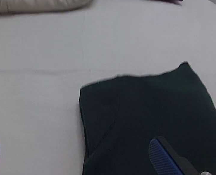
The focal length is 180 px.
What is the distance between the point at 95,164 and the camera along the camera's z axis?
213 millimetres

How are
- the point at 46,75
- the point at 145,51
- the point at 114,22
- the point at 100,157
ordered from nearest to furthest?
the point at 100,157, the point at 46,75, the point at 145,51, the point at 114,22

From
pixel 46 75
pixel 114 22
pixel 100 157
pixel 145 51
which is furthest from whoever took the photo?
pixel 114 22

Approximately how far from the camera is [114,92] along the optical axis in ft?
1.029

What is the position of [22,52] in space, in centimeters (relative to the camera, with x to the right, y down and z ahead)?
(-24.4, -10.1, 47.8)

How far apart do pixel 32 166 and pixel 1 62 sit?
33.5cm

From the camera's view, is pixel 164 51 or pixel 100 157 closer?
pixel 100 157

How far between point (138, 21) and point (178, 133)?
0.511 m

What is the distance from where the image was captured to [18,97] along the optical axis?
34.5 centimetres

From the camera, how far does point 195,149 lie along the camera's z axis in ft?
0.789

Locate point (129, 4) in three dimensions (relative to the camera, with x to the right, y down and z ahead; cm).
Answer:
(11.9, -40.8, 83.2)

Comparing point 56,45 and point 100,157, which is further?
point 56,45

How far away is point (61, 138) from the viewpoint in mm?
280

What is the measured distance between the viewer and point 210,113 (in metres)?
0.290

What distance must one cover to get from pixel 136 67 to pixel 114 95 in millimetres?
152

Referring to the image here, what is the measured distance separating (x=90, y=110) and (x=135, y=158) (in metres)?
0.103

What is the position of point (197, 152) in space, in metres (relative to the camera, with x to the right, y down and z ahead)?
(0.138, 0.096, 0.237)

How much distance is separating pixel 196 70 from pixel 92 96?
0.982ft

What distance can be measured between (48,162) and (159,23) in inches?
24.48

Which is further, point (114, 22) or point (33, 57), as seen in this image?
point (114, 22)

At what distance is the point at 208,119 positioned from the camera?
11.03 inches

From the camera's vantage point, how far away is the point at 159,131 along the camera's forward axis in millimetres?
261

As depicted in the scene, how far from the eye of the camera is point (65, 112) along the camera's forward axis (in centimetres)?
32.2
